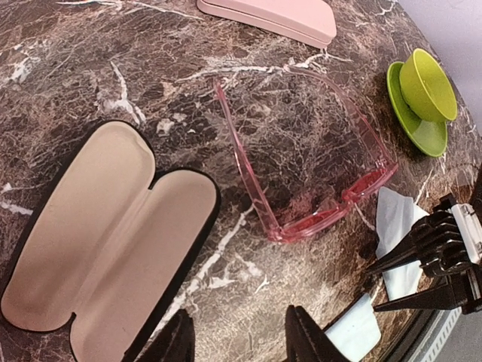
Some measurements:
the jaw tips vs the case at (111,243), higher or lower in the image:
lower
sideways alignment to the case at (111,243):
left 4 inches
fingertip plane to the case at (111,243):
3 inches
